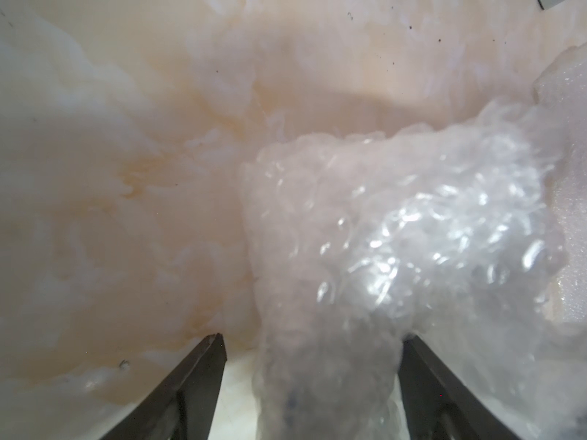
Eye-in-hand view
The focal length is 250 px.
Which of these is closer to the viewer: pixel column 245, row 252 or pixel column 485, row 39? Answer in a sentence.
Of pixel column 245, row 252 and pixel column 485, row 39, the lower depth value goes to pixel column 245, row 252.
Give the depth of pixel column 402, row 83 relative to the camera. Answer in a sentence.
From the lens, pixel column 402, row 83 is about 13.1 centimeters away.
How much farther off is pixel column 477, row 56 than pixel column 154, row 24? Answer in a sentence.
Taking pixel column 154, row 24 as the reference, pixel column 477, row 56 is farther away by 7.6 centimeters.
